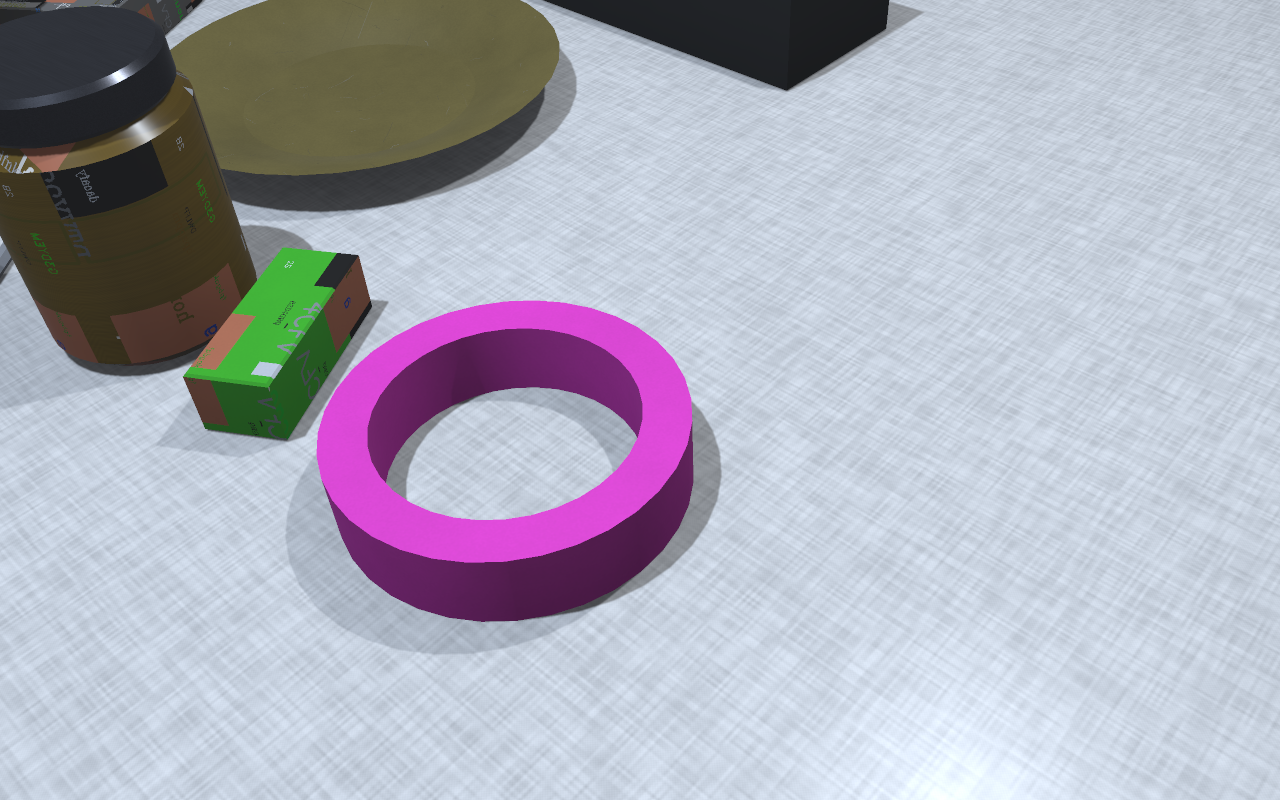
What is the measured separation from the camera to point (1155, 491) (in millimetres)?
314

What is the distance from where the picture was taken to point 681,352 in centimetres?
36.7

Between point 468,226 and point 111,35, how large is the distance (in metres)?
0.136

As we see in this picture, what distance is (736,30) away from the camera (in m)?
0.491

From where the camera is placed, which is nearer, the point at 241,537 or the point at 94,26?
the point at 241,537

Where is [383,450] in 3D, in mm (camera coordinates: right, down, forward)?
(-74, 15, 328)

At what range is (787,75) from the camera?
48.4 cm

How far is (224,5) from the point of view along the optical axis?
584mm

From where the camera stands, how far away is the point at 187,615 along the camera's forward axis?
0.978 ft

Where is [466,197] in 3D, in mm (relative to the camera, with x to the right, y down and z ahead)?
(-67, -78, 440)

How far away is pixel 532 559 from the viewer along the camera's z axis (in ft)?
0.908

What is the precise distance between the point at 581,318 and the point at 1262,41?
0.360 m

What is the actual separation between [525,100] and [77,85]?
7.20 inches

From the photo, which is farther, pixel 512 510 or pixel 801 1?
pixel 801 1

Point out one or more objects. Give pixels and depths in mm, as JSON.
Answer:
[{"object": "jar", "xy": [114, 189], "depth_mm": 328}, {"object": "plate", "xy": [361, 79], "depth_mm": 508}]

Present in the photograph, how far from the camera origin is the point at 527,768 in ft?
0.858

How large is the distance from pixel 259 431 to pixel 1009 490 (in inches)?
8.69
